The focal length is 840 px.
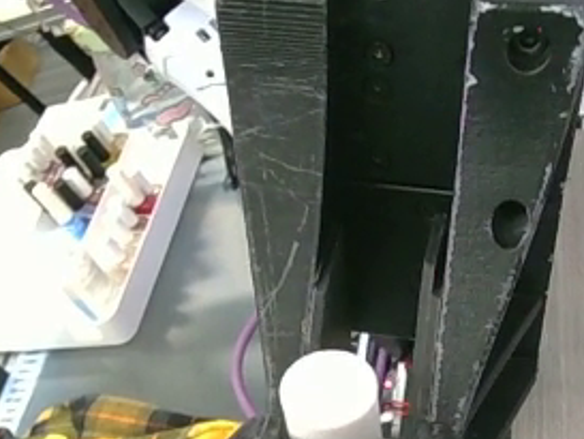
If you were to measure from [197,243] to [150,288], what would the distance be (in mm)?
66

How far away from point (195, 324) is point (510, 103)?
63.5 cm

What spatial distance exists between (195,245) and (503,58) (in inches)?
27.70

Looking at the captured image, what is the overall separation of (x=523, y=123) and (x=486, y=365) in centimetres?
5.1

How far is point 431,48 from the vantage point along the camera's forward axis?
172 millimetres

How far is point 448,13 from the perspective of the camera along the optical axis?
0.549 feet

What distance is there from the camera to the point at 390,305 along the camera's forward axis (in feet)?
0.697

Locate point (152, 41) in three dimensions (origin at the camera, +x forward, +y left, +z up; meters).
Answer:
(0.523, 0.081, 0.104)

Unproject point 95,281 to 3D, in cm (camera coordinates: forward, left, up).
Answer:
(78.8, 18.0, -5.9)

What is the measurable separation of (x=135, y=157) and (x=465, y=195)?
77.3 centimetres

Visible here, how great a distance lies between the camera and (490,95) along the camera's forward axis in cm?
15.7

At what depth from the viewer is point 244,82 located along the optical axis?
0.168 m

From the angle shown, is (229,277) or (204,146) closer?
(229,277)

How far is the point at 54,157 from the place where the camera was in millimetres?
956

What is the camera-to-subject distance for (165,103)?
0.924 meters

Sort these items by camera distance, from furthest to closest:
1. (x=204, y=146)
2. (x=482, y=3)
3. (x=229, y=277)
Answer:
(x=204, y=146) → (x=229, y=277) → (x=482, y=3)

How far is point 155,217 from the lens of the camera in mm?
837

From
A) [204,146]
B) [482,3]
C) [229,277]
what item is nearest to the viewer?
[482,3]

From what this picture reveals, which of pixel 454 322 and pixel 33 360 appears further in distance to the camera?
pixel 33 360

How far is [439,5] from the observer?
16.7 cm

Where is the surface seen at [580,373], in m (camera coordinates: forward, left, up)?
(0.567, -0.203, -0.107)

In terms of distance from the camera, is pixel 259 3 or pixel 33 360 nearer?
pixel 259 3
